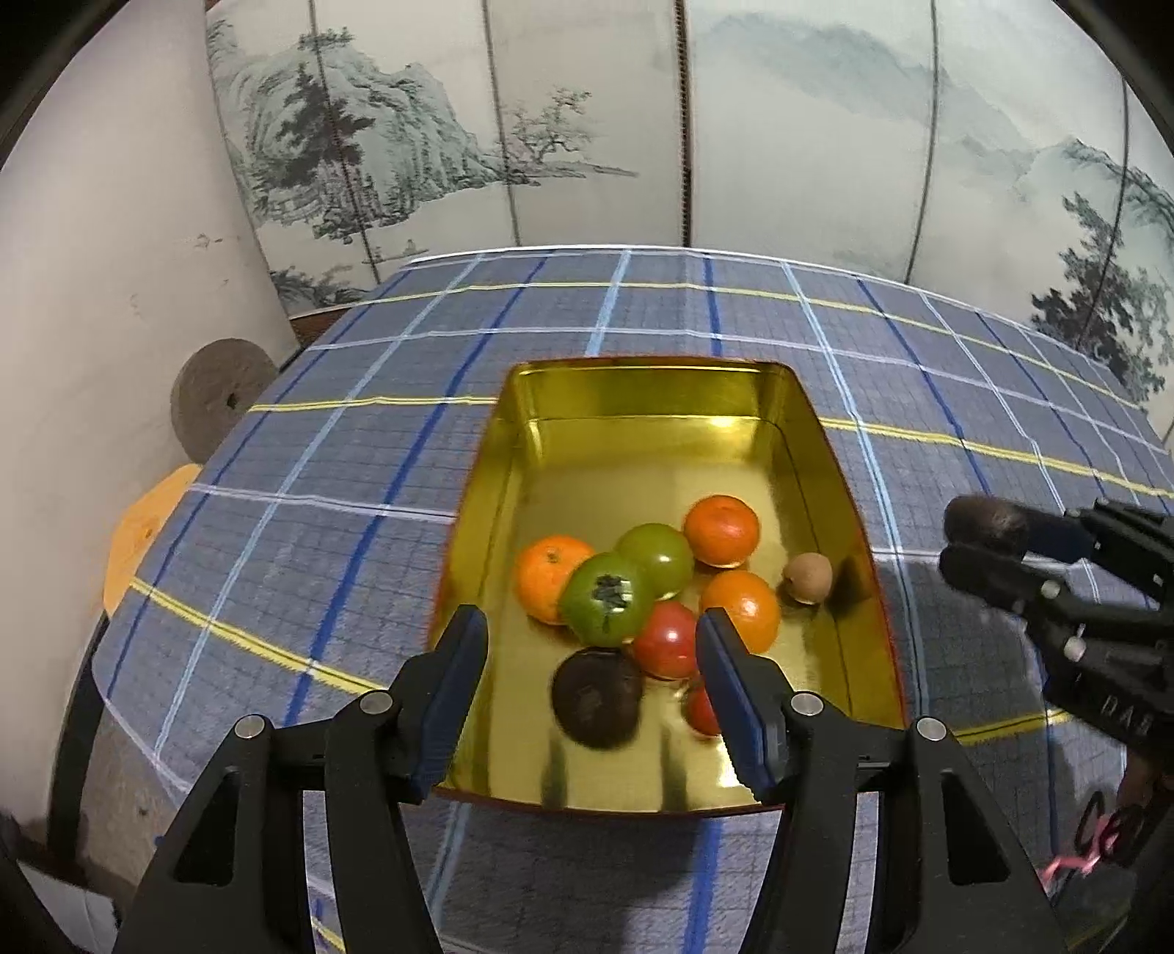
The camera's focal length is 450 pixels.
The real width of the green tomato at column 605, row 604 is roughly 0.035 metres.
As the crow flies, the dark wrinkled fruit at column 596, row 687 to the green tomato at column 605, row 604 is 0.035 metres.
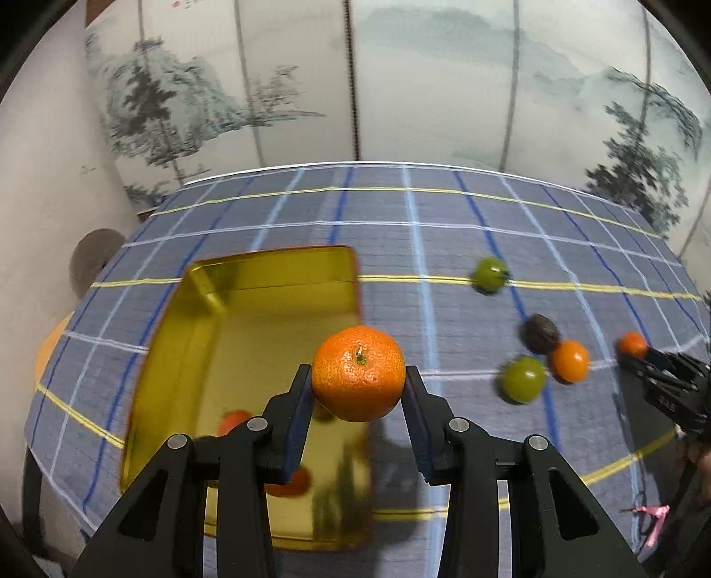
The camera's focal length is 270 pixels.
The real width of the mandarin at column 359, row 366 is roughly 0.037 metres.
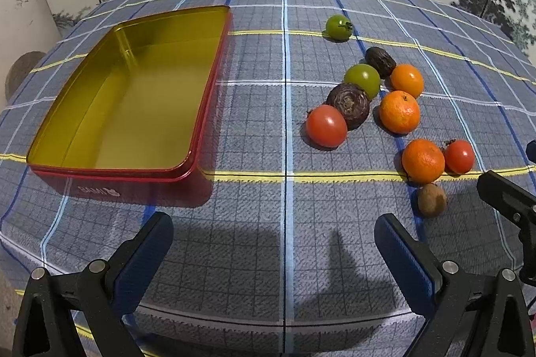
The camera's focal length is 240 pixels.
The real width of the red tomato at column 326, row 124 is roughly 0.031 metres.
